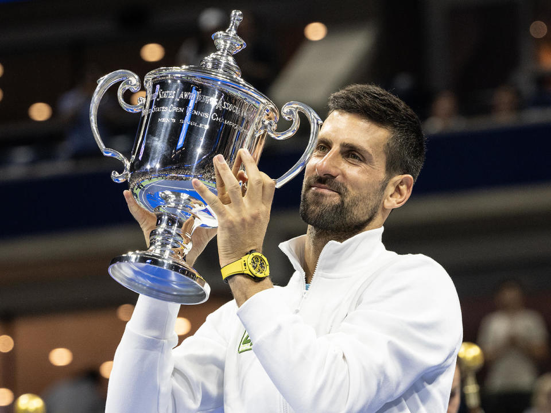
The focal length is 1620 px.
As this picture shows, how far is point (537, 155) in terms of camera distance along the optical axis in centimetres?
1341

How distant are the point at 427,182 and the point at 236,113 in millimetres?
9960

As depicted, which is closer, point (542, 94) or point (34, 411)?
point (34, 411)

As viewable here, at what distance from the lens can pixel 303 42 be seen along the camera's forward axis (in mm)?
21484

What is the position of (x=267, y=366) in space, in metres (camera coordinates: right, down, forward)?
(-0.02, 0.34, 3.43)

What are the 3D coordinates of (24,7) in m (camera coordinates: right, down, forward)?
(-3.33, -2.65, 21.53)

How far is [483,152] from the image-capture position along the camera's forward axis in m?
13.5

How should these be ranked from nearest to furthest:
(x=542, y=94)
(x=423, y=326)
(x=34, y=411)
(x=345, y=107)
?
(x=423, y=326), (x=345, y=107), (x=34, y=411), (x=542, y=94)

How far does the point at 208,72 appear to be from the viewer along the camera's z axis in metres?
3.86

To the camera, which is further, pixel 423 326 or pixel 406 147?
pixel 406 147

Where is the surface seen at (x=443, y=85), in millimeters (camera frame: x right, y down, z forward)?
(1944, -1399, 18781)

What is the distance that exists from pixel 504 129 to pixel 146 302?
31.8 ft

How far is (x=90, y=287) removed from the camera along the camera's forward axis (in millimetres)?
17687

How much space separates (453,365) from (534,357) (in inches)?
324

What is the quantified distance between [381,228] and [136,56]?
17053 mm

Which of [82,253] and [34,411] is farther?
[82,253]

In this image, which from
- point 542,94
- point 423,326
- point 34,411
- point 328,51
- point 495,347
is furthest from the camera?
point 328,51

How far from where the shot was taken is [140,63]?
69.1ft

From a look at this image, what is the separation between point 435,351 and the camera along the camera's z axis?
3.67 metres

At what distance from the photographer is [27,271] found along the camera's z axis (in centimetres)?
1720

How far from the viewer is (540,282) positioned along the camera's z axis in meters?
16.2

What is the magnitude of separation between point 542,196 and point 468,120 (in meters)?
0.97

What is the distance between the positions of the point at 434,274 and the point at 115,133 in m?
11.9
